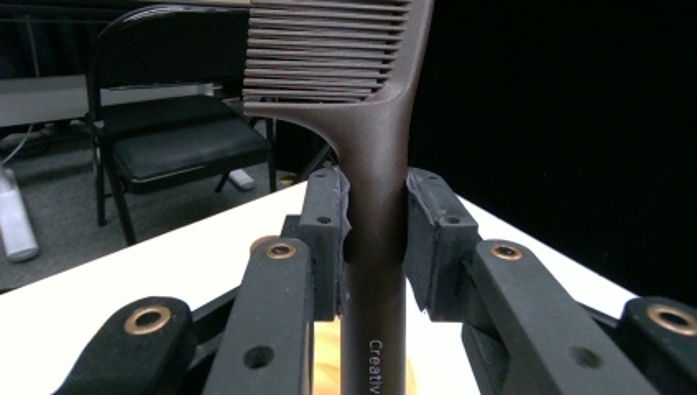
The camera is separated from the dark brown comb seen at (373, 165) by one hundred millimetres.
The camera is separated from pixel (203, 48) by seven hundred thirty millimetres.
The camera is separated from pixel (352, 183) by one hundred one millimetres.
The camera is separated from pixel (377, 198) by one hundred one millimetres.
